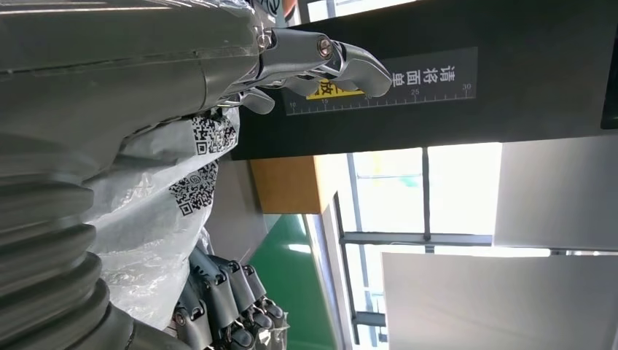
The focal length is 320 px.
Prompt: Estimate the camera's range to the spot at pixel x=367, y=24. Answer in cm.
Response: In camera coordinates, the spot at pixel x=367, y=24 has a depth of 30.0 cm.

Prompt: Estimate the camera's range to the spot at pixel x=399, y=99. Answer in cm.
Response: In camera coordinates, the spot at pixel x=399, y=99 has a depth of 31.9 cm.

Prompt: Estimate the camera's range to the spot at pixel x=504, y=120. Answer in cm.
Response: In camera coordinates, the spot at pixel x=504, y=120 has a depth of 30.0 cm.

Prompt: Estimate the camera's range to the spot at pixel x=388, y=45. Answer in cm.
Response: In camera coordinates, the spot at pixel x=388, y=45 has a depth of 30.2 cm.

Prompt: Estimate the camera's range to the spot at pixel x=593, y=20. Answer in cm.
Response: In camera coordinates, the spot at pixel x=593, y=20 has a depth of 25.5 cm.

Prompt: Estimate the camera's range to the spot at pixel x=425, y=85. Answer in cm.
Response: In camera coordinates, the spot at pixel x=425, y=85 has a depth of 30.7 cm.

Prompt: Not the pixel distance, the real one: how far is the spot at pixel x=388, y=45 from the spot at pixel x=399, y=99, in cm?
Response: The spot at pixel x=388, y=45 and the spot at pixel x=399, y=99 are 5.3 cm apart.

